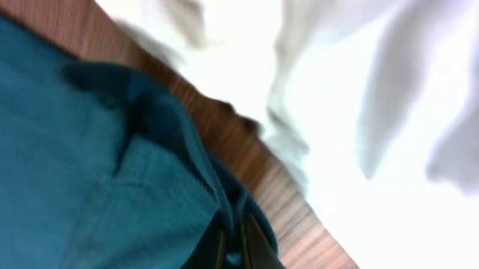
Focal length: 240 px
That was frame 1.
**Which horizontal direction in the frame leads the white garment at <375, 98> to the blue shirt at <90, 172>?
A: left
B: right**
A

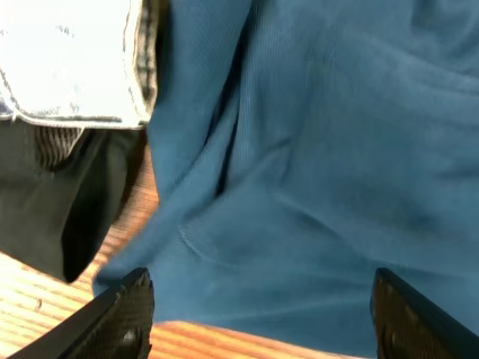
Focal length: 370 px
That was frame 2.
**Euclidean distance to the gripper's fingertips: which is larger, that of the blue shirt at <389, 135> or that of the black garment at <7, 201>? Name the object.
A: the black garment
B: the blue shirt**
B

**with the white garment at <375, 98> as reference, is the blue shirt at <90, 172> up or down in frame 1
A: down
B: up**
A

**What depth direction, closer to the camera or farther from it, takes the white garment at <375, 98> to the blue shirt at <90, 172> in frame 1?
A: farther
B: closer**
A

